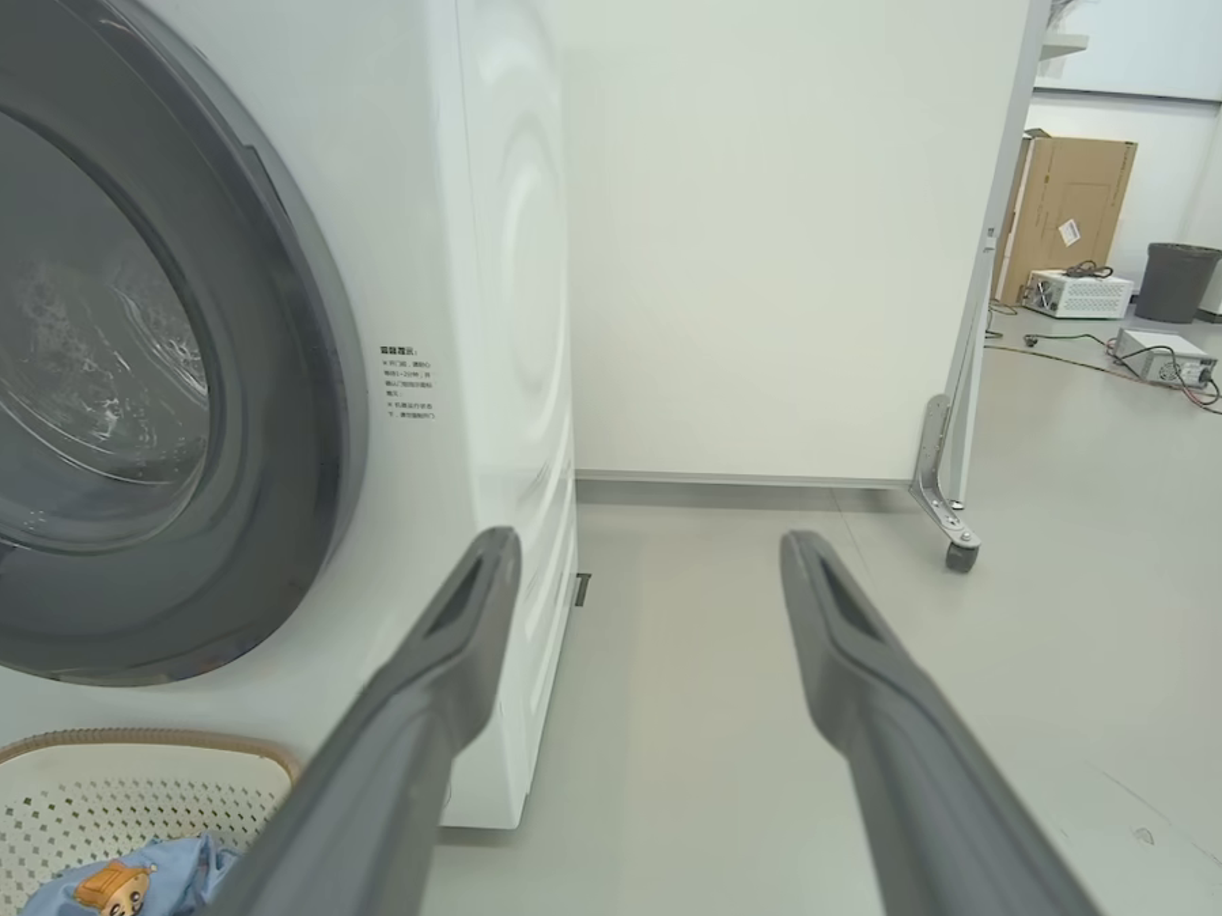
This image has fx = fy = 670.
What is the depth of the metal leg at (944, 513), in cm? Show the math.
Real size ≈ 24.5 cm
Edges: (924, 418), (956, 569)
Apparent size = √((956 - 924)² + (569 - 418)²) = 154 px
Distance from the camera = focal length · real size / apparent size = 670 · 24.5 / 154 = 106.6 cm
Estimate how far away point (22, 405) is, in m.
0.453
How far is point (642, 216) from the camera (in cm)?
91.7
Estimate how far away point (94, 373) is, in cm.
44.0
